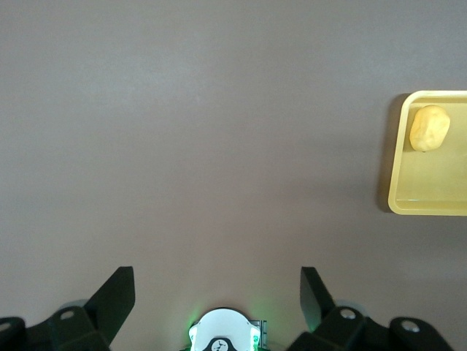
please estimate depth for the yellow tray near (428, 180)
I need it in m. -> 0.613
How big is the potato near (432, 121) along its longest side in m? -> 0.091
How far apart, point to point, are the yellow tray near (428, 180) and the potato near (432, 121) in m? -> 0.140
Please tell me the depth of the potato near (432, 121) as seen from the camera. I need it in m. -> 0.548
